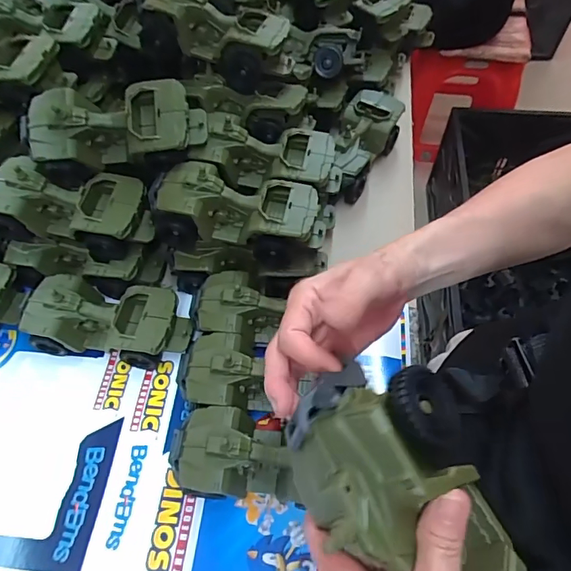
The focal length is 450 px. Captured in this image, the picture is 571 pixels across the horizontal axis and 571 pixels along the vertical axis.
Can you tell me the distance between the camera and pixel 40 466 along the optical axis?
49.0 cm

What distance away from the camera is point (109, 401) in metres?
0.521

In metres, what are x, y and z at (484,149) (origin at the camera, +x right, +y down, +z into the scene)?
(0.606, -0.413, 1.378)

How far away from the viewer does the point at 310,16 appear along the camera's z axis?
657 millimetres

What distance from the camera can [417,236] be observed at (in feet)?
1.087

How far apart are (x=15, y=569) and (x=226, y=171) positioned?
46.2cm

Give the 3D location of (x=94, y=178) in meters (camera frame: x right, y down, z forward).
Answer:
(-0.213, -0.120, 0.508)

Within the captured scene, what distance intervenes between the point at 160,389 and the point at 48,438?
131 mm

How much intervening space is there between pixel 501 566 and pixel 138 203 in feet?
1.467

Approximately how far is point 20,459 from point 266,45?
1.770 ft

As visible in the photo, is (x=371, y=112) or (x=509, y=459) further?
(x=371, y=112)

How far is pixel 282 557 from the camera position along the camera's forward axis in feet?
1.446

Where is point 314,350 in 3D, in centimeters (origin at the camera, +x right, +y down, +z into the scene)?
(1.7, 3.8, 26.7)

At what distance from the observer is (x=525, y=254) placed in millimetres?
360

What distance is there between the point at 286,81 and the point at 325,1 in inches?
5.66

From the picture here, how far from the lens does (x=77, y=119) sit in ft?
1.549

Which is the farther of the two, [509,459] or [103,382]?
[103,382]

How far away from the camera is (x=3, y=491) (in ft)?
1.568

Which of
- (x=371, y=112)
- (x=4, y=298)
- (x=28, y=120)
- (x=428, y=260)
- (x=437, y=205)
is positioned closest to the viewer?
(x=428, y=260)

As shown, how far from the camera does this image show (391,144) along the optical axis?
0.701 m

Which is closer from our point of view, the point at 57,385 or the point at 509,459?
the point at 509,459

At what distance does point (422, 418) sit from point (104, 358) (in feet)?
1.382

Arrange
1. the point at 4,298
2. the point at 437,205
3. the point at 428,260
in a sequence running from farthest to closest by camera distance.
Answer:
the point at 437,205 > the point at 4,298 > the point at 428,260
